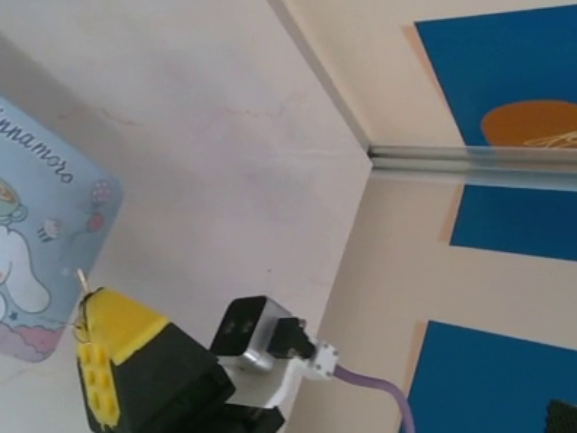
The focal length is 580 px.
Input: For this image, is point 155,164 less than 100 centimeters away from the camera? (yes/no)
Output: Yes.
Input: Do you think point 115,417 or point 421,80 is closer to the camera? Answer in a sentence.
Output: That's point 115,417.
Input: What's the distance between point 115,417 and point 284,31? Tell me briefly.
Output: Close to 50.7 centimeters.
Input: Camera-to-point 415,286 range? Answer in a sentence.
Output: It's roughly 80.9 centimeters from the lens.
Input: Which is further into the scene, point 293,407 or point 15,378? Answer in a sentence.
Output: I'd go with point 293,407.
Input: What's the depth of point 284,31 in this frame? Answer in a sentence.
Output: It's 65.8 centimeters away.
Input: how far is it point 293,407 to point 15,378
Answer in a sentence.
Output: It's about 46.3 centimeters.
